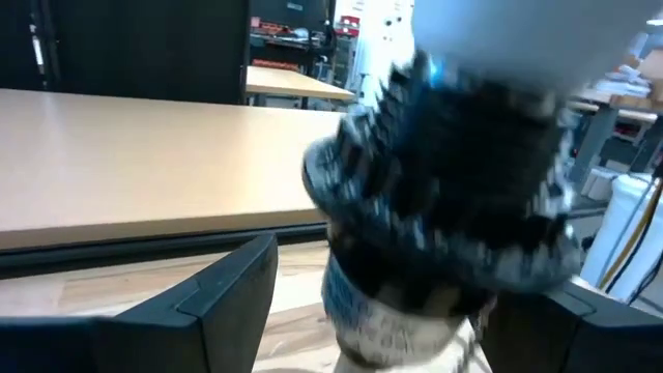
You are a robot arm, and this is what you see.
Can you tell me the distance from the gripper's fingers to the blurred dark mass at pixel 445,197?
A) 5.0 cm
B) 7.2 cm
A

